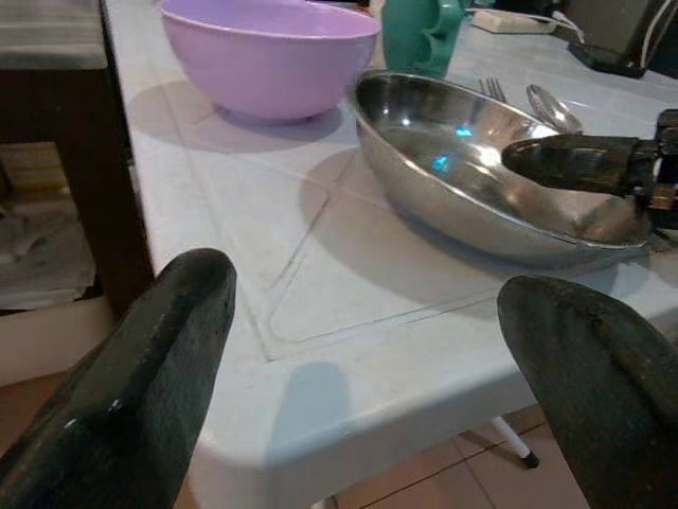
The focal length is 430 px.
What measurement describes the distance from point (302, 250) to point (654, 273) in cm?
17.0

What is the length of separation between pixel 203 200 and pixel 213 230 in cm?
2.6

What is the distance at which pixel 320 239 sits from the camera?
0.199 metres

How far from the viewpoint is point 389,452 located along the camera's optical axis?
0.139m

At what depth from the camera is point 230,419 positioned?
0.408 feet

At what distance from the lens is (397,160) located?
0.586 ft

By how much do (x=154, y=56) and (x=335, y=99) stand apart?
0.217 metres

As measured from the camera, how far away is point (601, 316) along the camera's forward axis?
0.238 ft

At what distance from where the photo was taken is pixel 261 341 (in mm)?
148

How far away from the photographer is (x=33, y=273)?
2.567 feet

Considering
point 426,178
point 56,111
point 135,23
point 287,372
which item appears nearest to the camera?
point 287,372

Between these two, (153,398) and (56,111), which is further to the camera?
(56,111)

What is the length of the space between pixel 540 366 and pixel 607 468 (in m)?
0.022

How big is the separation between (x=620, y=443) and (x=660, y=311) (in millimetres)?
160

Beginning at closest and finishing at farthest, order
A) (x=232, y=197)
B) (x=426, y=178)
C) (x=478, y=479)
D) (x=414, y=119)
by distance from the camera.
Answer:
(x=426, y=178) < (x=232, y=197) < (x=414, y=119) < (x=478, y=479)

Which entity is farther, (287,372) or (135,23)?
(135,23)

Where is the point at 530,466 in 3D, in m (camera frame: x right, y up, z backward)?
(0.383, -0.435, -0.874)

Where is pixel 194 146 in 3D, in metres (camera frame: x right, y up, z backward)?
(-0.089, 0.063, -0.256)

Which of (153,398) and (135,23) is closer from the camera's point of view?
(153,398)

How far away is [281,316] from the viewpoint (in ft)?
0.519

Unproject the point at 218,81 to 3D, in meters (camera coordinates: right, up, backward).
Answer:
(-0.075, 0.103, -0.258)

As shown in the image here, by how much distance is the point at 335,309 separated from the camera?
6.46 inches

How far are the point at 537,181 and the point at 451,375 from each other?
143mm
